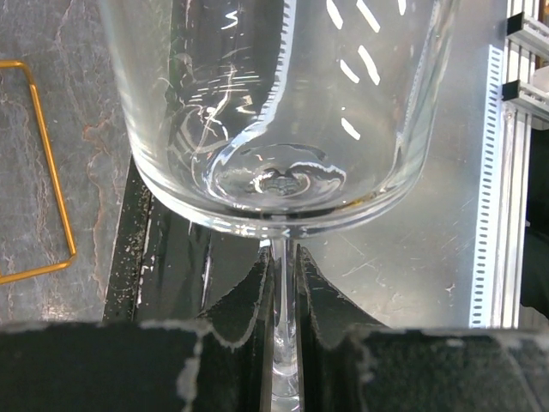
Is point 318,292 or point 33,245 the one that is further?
point 33,245

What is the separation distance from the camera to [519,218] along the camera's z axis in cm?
60.1

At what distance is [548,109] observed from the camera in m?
0.60

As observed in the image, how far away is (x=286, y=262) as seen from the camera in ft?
0.41

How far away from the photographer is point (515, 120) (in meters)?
0.60

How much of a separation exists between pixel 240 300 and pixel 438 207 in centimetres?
48.9

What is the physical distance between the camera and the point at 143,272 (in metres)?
0.35

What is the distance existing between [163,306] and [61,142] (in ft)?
0.56

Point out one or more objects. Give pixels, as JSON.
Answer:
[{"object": "glass stem", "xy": [283, 284]}, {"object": "bowl", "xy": [281, 93]}]

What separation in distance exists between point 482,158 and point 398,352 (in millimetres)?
621

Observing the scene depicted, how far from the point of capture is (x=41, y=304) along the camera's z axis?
1.033 ft

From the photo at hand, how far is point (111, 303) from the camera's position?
1.108 feet

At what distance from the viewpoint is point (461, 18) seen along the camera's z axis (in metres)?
0.54

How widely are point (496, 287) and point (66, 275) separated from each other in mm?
590

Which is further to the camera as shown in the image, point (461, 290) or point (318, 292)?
point (461, 290)

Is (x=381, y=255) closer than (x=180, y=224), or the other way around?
(x=180, y=224)

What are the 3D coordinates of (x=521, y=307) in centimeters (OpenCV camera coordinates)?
(49.7, 20.4, 71.7)

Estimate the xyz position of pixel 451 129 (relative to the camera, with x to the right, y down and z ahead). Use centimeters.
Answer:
(25.9, -11.2, 53.1)
